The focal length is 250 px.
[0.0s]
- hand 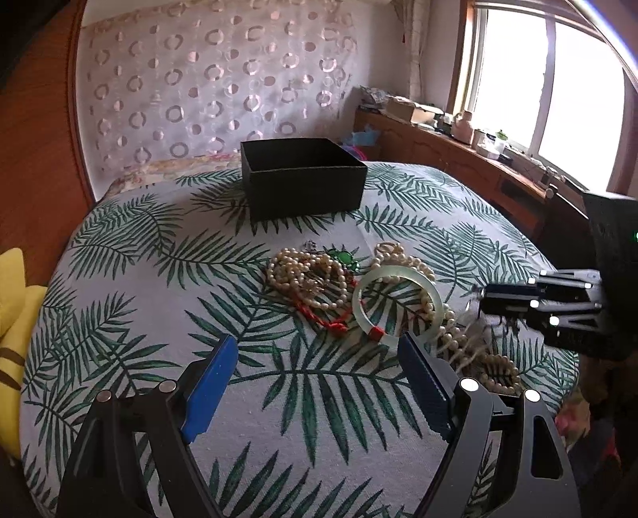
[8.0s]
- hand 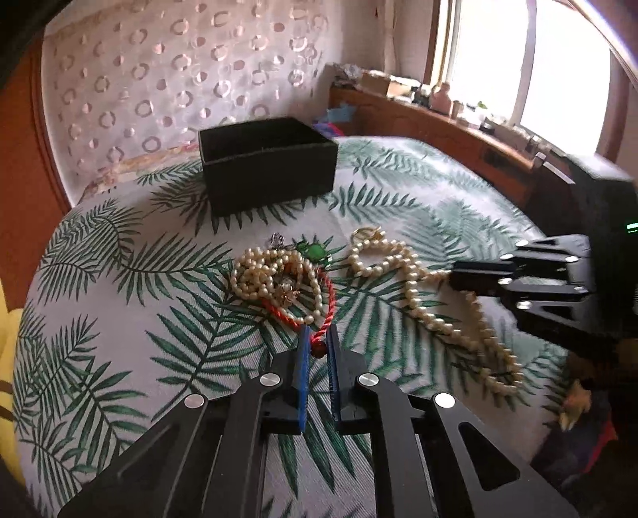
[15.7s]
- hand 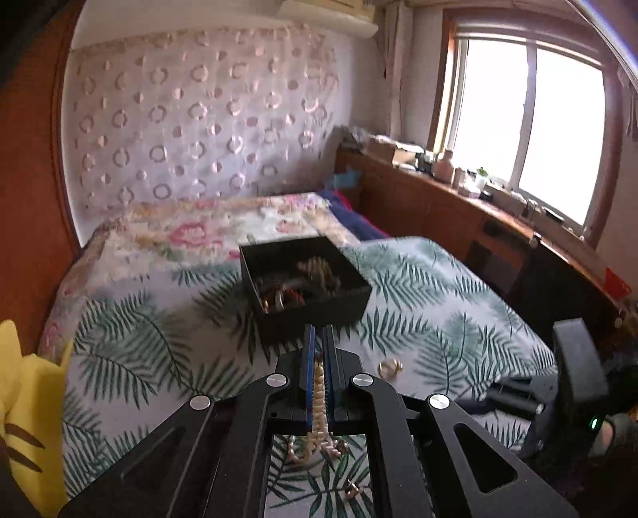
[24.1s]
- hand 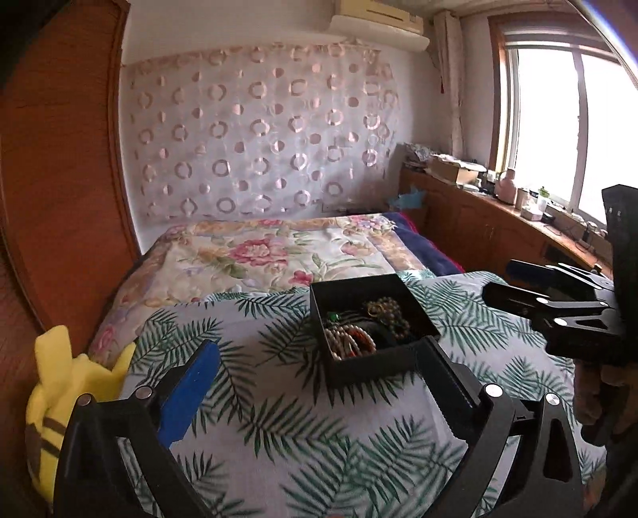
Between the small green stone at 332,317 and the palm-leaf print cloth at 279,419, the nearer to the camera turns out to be the palm-leaf print cloth.
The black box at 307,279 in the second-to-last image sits 32.4 cm from the camera.
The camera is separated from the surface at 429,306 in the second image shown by 16.4 cm.
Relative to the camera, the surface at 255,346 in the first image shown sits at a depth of 15.0 cm.
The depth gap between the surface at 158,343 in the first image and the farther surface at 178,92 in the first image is 113.2 cm.
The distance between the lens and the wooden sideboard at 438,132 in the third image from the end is 114.0 cm.
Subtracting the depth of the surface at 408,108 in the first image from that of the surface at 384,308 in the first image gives -124.0 cm.
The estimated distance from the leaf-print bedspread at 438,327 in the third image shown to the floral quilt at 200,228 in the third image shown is 107.0 cm.
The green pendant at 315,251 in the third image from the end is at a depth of 18.3 cm.
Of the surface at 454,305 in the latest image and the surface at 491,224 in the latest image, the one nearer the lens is the surface at 454,305 in the latest image.
